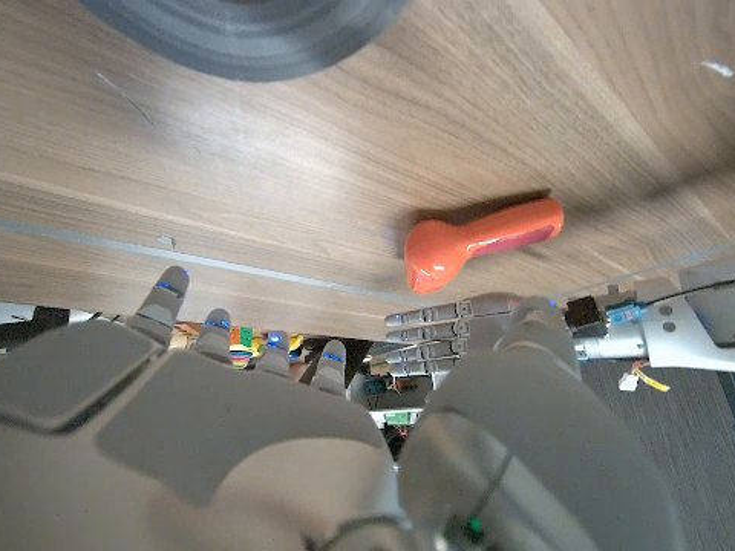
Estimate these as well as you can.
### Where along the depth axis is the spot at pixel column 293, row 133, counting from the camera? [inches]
Looks like 8.8 inches.

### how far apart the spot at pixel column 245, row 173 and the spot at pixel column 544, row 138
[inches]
I'd say 9.0 inches.

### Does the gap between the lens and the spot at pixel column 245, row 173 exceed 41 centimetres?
Nope

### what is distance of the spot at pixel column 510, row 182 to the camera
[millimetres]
I'd say 322 millimetres.

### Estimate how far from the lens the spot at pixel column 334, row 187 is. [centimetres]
Somewhere near 27.9 centimetres.

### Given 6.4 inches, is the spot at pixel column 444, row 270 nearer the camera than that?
Nope

